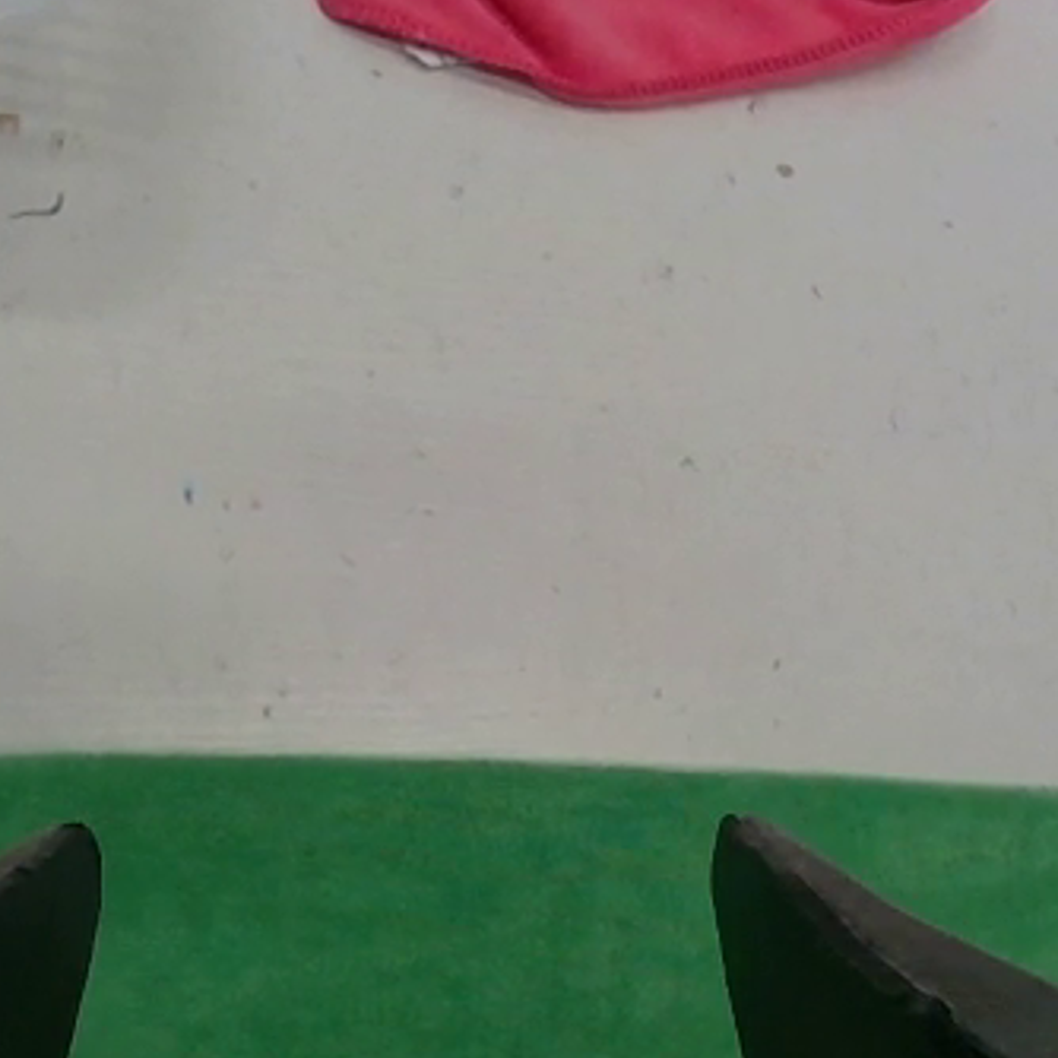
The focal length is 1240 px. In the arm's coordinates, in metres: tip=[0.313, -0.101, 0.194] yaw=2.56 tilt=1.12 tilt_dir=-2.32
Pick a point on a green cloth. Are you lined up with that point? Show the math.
Green cloth: pixel (394, 1034)
Spot straight below the gripper: (211, 893)
Error right in the image ≈ 0.048 m
Error up in the image ≈ -0.035 m
Image right, in the arm's axes = (cos(yaw), sin(yaw)) = (cos(2.56), sin(2.56)) = (-0.836, 0.549)
Image up, in the arm's axes = (-sin(yaw), cos(yaw)) = (-0.549, -0.836)
Move = error right × image right + error up × image up = 0.048 × (-0.836, 0.549) + (-0.035) × (-0.549, -0.836) = (-0.021, 0.056) m
Target = tip + move = (0.313, -0.101) + (-0.021, 0.056) = (0.292, -0.045) m
Distance to move = √((-0.021)² + 0.056²) = 0.060 m
Lined up (within 0.02 m)? 0.060 ≥ 0.02, so no
